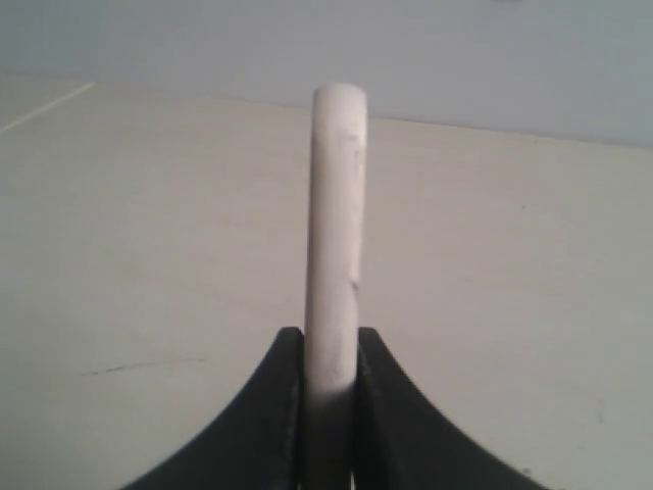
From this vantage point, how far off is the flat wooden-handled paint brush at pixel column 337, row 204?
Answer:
That's 0.089 m.
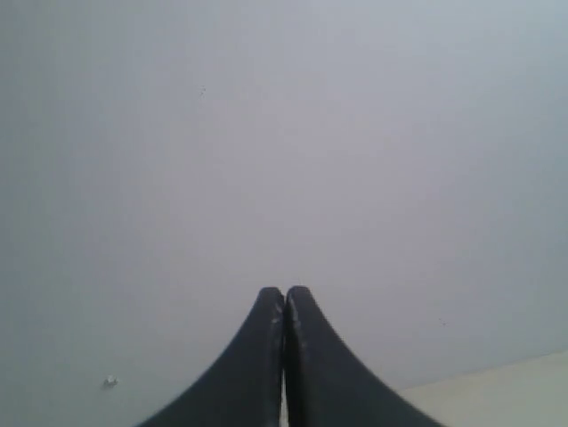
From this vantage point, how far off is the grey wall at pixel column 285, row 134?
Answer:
That's 0.637 m.
